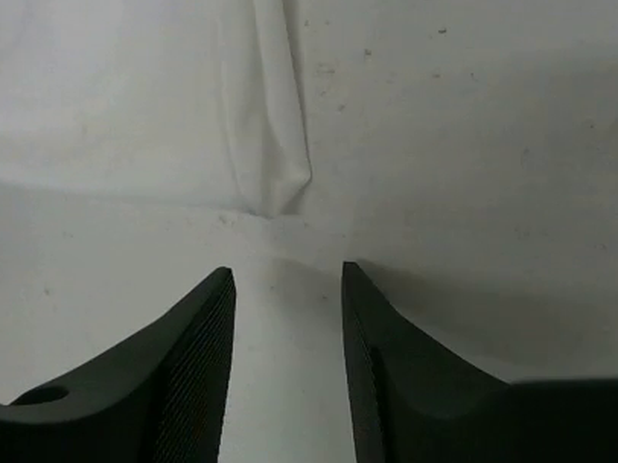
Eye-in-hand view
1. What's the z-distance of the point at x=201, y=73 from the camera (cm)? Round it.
17 centimeters, roughly.
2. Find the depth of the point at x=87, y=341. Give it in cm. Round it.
The point at x=87, y=341 sits about 25 centimeters away.
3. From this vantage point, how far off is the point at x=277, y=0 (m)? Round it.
Looks like 0.15 meters.
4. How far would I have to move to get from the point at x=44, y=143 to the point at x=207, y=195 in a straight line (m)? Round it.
Close to 0.10 meters.
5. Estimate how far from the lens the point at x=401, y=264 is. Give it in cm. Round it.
I'd say 14 centimeters.
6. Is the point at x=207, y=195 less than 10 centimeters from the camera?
no
